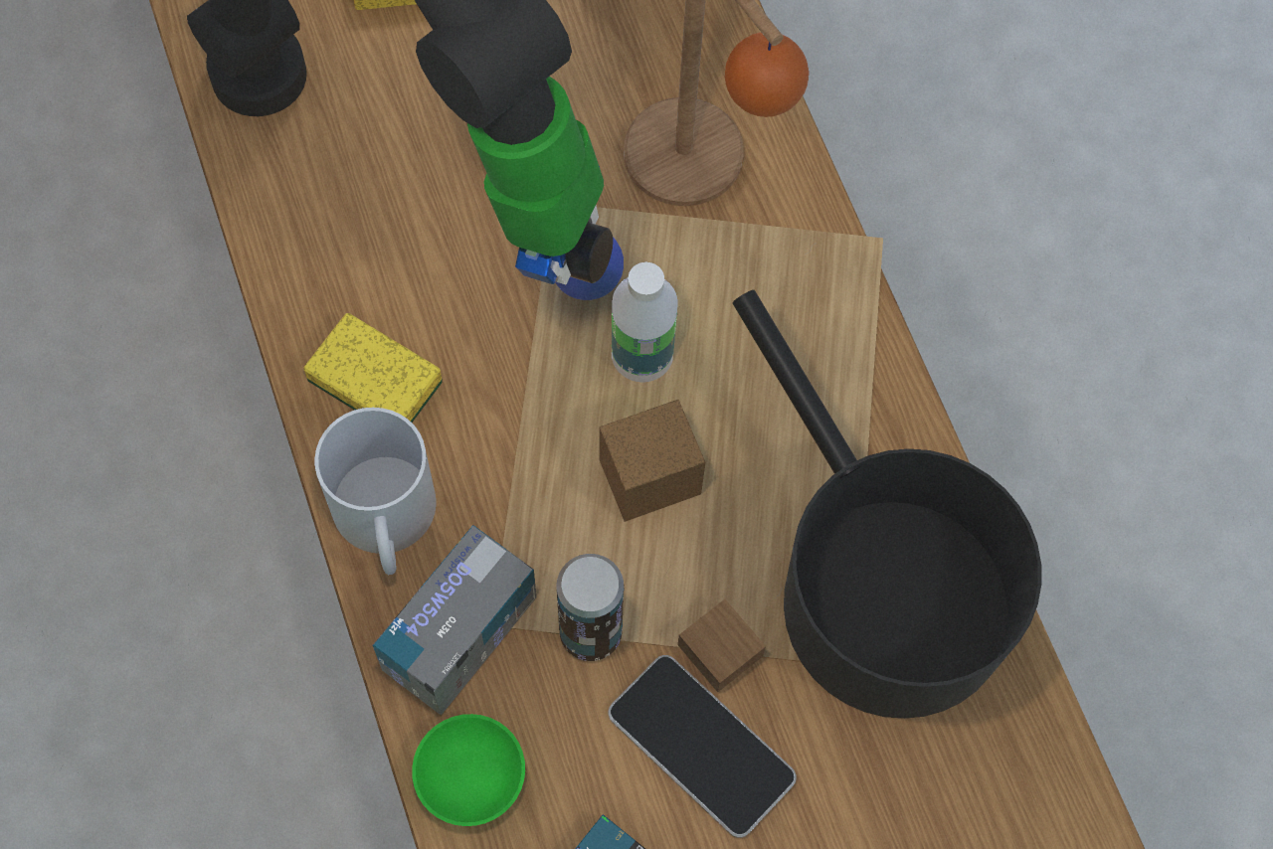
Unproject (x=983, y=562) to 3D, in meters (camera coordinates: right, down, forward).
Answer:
(0.298, 0.119, 1.676)

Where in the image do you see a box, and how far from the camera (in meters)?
[455, 619], 1.571 meters

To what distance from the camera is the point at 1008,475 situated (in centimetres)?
245.7

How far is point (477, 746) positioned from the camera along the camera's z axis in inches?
63.38

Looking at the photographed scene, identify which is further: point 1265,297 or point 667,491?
point 1265,297

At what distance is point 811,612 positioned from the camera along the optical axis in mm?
1656

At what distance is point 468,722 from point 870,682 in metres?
0.332

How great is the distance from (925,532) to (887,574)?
0.052m

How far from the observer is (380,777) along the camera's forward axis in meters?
2.296

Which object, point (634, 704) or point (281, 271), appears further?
point (281, 271)

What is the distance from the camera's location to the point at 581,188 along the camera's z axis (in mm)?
1396

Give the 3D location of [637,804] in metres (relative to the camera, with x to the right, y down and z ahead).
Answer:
(0.001, 0.312, 1.598)

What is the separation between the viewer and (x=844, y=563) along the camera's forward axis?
5.491 ft

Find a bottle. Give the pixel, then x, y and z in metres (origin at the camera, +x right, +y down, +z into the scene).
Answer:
(643,324), at (0.006, -0.084, 1.637)

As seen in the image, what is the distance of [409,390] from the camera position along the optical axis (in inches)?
67.17

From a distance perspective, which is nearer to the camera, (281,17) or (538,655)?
(538,655)

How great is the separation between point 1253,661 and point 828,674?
98.3 centimetres

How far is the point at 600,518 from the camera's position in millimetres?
1689

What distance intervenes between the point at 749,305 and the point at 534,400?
0.763ft
